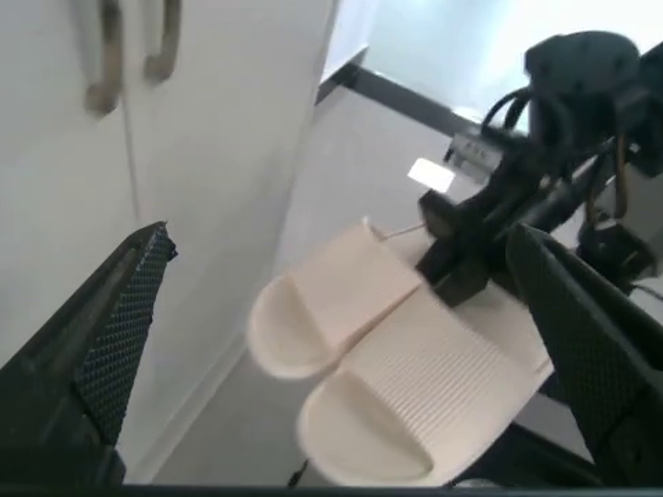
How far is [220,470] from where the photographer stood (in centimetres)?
74.3

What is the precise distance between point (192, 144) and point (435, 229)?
19.3 centimetres

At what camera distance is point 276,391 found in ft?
2.808

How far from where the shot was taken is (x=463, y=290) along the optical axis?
0.329m

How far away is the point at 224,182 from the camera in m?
0.421

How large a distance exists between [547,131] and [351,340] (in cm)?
18.1

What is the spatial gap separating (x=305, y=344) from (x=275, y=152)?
0.264 meters

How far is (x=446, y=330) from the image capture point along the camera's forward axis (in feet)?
0.963

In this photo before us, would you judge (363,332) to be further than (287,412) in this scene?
No

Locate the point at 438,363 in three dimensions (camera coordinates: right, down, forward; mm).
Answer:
(65, 71, 280)

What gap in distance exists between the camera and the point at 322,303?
1.039ft

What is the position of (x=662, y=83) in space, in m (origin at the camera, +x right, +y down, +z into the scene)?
(0.222, -0.111, 0.316)

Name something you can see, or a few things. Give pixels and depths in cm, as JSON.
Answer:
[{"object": "cream slippers", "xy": [390, 359], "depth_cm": 28.3}]

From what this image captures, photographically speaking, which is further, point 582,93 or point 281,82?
point 281,82

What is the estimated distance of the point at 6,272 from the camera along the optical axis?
0.718ft

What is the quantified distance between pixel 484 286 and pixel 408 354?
0.086 m

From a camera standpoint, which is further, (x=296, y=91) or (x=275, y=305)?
(x=296, y=91)

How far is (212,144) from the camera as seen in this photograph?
361 mm
